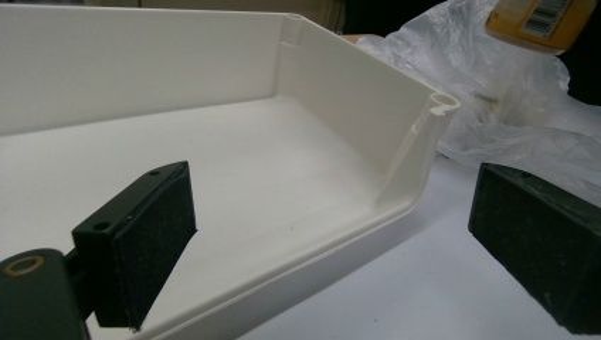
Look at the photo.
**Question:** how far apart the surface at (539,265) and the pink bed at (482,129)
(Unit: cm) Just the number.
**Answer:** no pink bed in this image

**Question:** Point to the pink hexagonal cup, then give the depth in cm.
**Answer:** pink hexagonal cup not found

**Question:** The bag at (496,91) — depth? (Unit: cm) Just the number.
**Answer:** 28.9

